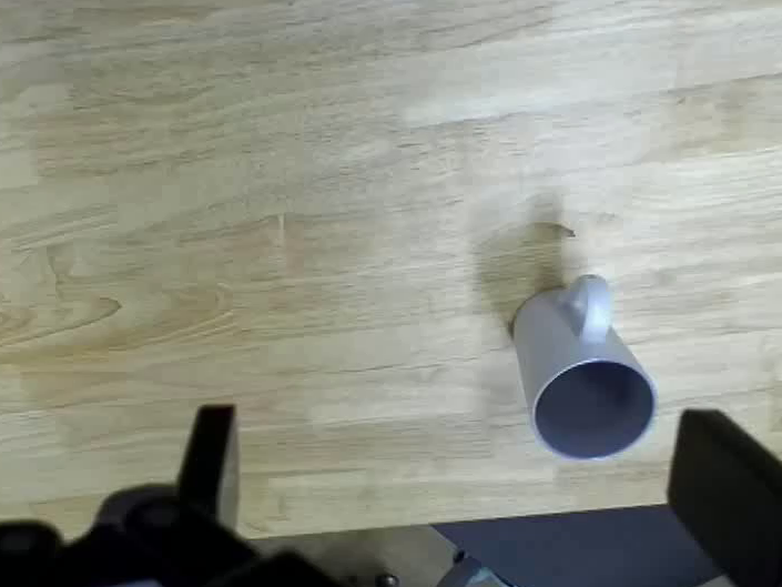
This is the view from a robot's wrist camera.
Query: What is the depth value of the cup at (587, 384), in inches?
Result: about 25.3 inches
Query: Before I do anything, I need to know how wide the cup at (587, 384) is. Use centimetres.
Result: about 7.4 centimetres
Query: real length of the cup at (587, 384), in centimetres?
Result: about 13.5 centimetres
